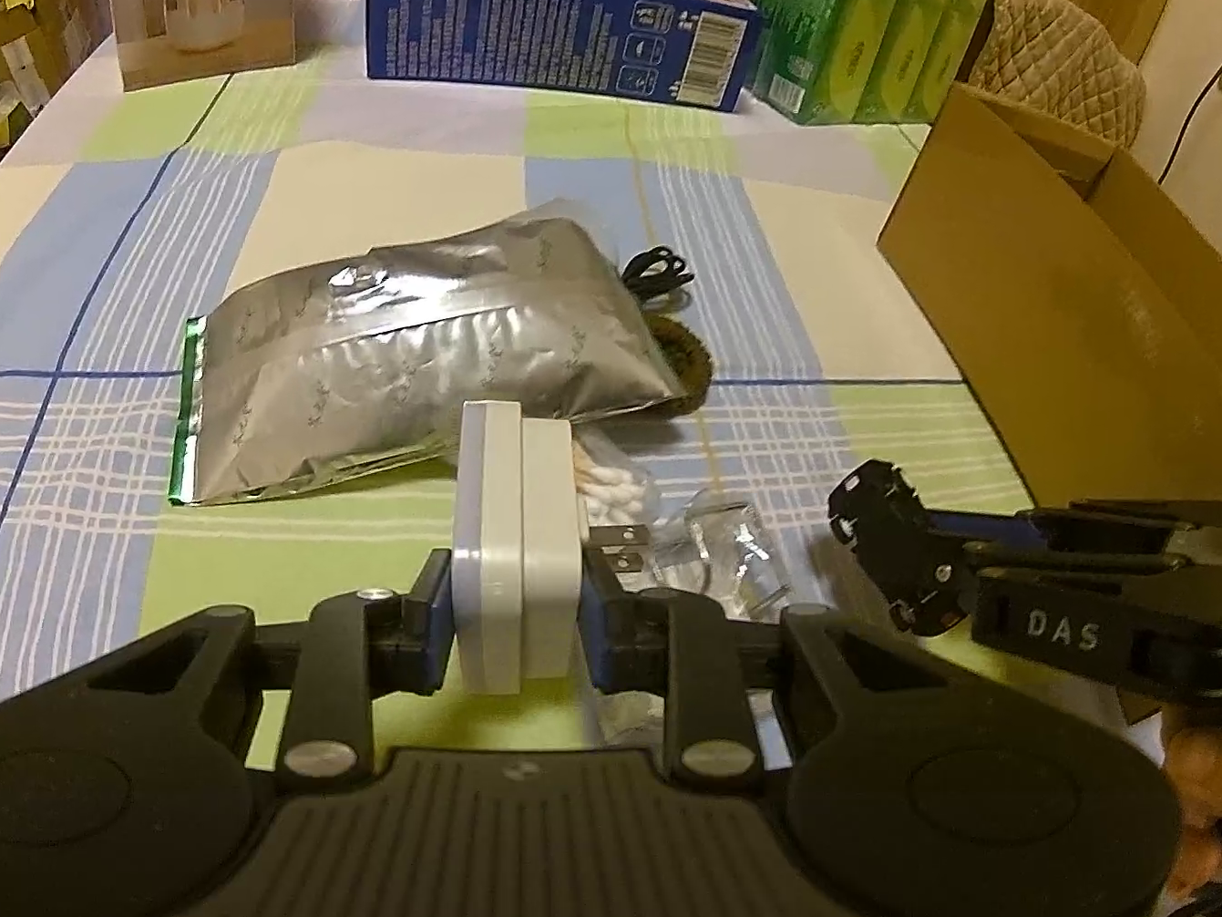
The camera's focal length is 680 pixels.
To reach the cardboard box at (1097, 325), which way would the silver foil pouch need to slide across the image, right or left?
right
Does the silver foil pouch have a width larger than 200 mm? True or false?
false
